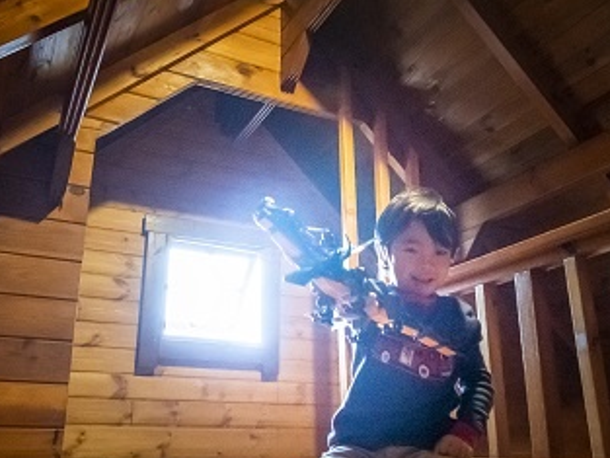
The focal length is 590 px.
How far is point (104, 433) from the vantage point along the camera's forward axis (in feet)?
9.68

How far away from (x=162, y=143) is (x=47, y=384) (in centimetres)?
167

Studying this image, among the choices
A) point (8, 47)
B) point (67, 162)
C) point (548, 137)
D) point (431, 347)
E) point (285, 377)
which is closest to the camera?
point (431, 347)

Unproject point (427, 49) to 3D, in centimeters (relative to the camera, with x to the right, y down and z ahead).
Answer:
(63, -93, 312)

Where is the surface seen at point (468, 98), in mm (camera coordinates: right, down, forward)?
(852, -676, 3129)

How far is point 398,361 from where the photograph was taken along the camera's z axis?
142cm

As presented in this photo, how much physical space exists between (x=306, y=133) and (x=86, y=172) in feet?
5.00

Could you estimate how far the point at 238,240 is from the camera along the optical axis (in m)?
3.63

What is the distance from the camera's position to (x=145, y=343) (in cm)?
316

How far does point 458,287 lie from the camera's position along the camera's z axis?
7.06 ft

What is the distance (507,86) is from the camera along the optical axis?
2969mm

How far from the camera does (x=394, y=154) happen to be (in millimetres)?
3431

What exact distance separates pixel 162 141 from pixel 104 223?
25.9 inches

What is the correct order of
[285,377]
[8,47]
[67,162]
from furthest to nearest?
[285,377], [67,162], [8,47]

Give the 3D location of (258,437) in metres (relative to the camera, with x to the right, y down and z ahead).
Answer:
(-0.27, 1.21, 3.32)

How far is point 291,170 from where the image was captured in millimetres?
4072

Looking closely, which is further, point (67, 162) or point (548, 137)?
point (548, 137)

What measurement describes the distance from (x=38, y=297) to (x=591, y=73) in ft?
8.86

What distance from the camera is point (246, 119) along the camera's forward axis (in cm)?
372

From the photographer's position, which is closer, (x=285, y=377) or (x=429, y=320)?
(x=429, y=320)

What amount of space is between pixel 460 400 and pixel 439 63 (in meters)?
2.14

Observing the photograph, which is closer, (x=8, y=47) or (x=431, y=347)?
(x=431, y=347)

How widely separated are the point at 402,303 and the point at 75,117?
1.51m
